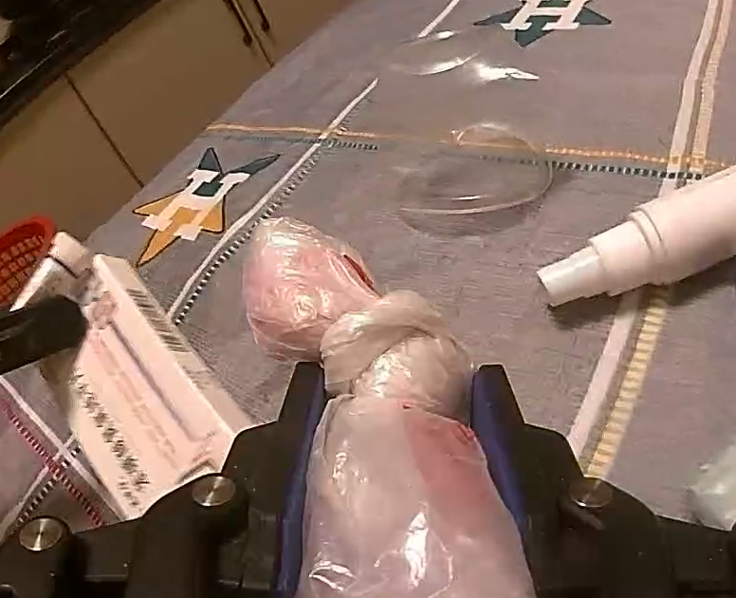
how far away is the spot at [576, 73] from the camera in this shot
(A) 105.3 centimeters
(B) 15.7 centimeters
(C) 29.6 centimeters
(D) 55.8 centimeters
C
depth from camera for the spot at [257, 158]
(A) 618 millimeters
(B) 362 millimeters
B
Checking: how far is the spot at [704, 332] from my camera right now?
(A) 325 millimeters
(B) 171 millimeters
B
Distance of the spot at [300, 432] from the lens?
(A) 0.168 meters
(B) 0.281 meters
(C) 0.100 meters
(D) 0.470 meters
C
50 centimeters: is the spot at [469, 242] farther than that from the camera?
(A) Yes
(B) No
B
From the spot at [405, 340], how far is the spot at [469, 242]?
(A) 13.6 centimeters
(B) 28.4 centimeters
A
